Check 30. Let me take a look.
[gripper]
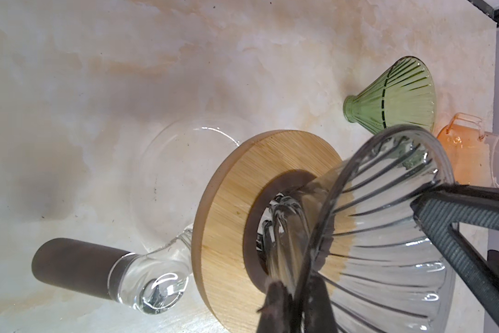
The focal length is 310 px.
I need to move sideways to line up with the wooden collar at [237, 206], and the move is 2.4 cm to the left.
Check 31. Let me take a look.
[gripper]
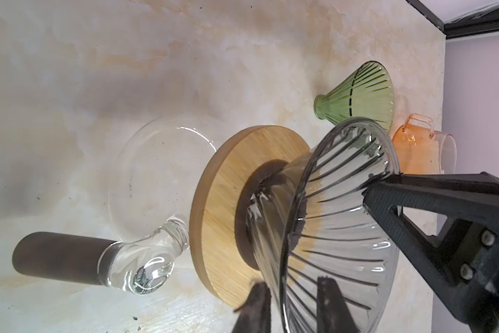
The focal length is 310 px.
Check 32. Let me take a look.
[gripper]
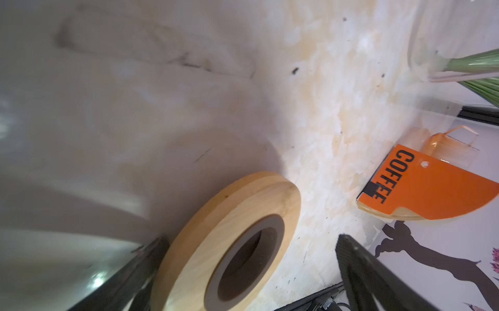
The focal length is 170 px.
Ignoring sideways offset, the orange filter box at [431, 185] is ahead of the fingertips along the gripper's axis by 13.0 cm.
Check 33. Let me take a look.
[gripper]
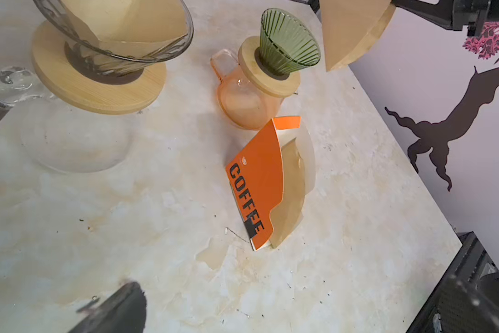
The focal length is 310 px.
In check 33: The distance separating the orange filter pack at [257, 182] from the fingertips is 29.1 cm.
